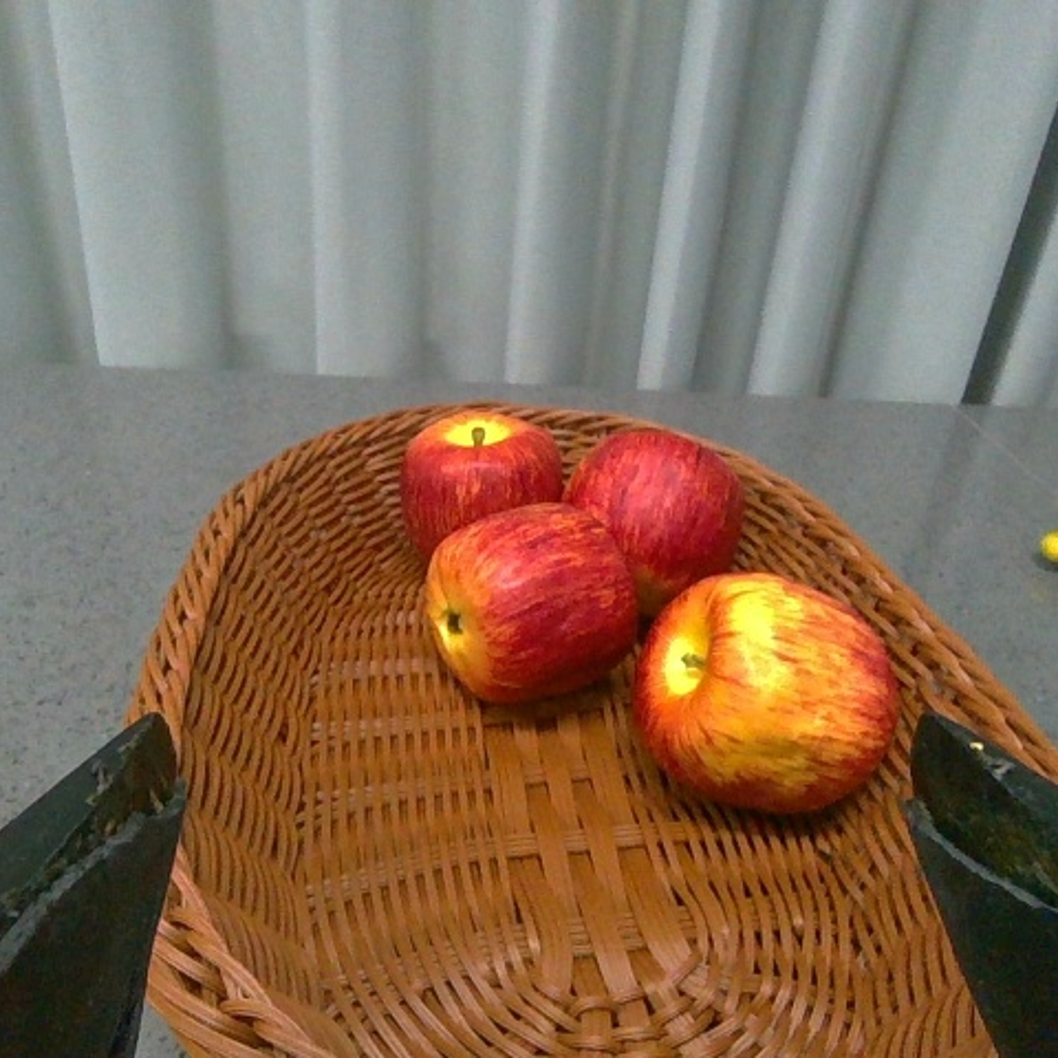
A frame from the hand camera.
1. In a mirror-image copy of this picture, where would the low apple at [477, 463] be relative to the red apple at [765, 695]: left or right?
(1) left
(2) right
2
2. To separate the low apple at [477, 463] from the red apple at [765, 695] by inserting the gripper between them, on which side of the red apple at [765, 695] does it enter in the image, left or right?
(1) right
(2) left
2
